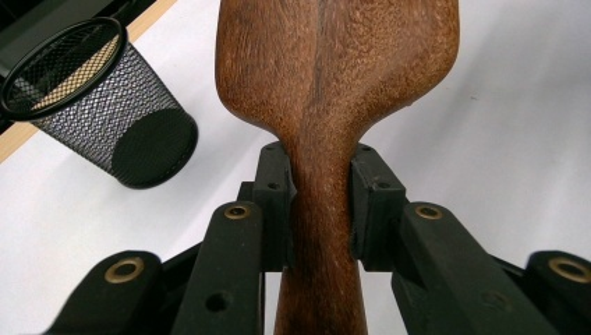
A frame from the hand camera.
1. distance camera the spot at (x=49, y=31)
117.7 centimetres
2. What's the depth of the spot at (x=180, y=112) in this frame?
25.0 centimetres
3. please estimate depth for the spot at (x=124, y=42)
18.6 centimetres
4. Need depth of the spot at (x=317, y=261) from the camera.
9.0 centimetres
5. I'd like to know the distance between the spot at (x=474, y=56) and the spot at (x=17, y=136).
49.8 centimetres
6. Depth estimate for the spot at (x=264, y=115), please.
10.4 centimetres
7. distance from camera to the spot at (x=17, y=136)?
36.5 centimetres
